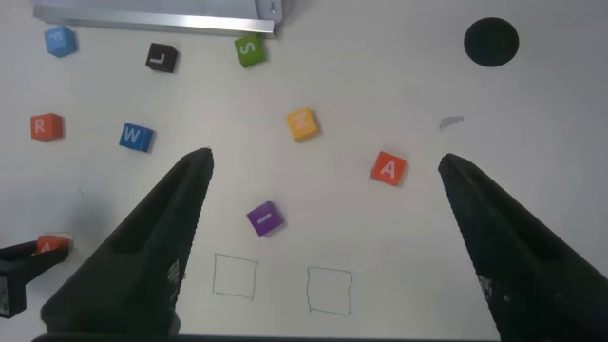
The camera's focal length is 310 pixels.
**Which direction, right or left, gets the black block near (161, 60) over to the yellow block near (300, 120)?**
right

**The black block near (161, 60) won't move. To reach it, does the yellow block near (300, 120) go up or down in the image?**
up

**The yellow block near (300, 120) wider than 5 cm?**
no

